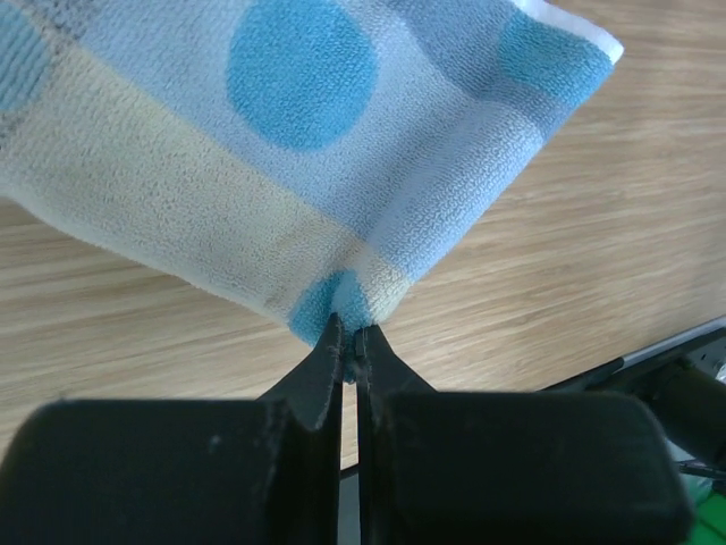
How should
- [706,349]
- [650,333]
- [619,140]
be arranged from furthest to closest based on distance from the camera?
[706,349] → [650,333] → [619,140]

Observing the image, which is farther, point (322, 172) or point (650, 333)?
point (650, 333)

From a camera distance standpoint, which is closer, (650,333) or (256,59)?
(256,59)

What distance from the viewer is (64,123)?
0.110 meters

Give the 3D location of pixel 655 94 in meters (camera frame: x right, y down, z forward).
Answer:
(0.152, -0.094, 0.230)

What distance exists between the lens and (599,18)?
7.56 inches

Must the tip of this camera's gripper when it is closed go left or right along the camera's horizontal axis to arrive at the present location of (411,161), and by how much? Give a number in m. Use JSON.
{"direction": "right", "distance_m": 0.019}

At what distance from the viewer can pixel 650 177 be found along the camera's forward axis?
0.258 meters

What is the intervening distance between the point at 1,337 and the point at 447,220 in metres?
0.139

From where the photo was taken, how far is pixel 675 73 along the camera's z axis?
9.07 inches

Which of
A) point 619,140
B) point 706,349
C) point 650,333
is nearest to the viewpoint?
point 619,140

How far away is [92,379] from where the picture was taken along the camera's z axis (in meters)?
0.151

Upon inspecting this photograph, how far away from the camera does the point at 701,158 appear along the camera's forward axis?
27.6 cm

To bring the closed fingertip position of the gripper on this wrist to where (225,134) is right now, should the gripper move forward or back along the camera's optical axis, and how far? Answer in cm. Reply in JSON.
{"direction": "back", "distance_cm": 2.0}

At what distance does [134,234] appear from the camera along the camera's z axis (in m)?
0.129

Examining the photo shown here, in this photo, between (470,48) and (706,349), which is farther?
(706,349)

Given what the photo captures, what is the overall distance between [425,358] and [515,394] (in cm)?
19.7

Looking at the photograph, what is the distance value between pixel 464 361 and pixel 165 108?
190 mm

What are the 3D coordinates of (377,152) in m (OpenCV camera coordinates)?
(0.004, -0.041, 0.148)

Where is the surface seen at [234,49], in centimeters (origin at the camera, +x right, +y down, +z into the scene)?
(-3.6, -6.2, 12.2)

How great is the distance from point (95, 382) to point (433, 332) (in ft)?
0.479

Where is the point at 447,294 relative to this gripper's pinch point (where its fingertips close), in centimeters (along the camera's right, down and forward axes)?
(4.4, -0.9, 6.7)

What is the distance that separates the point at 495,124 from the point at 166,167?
99 mm

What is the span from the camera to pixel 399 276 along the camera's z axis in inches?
5.27

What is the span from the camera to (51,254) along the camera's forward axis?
0.428 ft

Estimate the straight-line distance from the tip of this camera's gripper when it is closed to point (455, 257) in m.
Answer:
0.080

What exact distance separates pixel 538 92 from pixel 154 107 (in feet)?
0.368
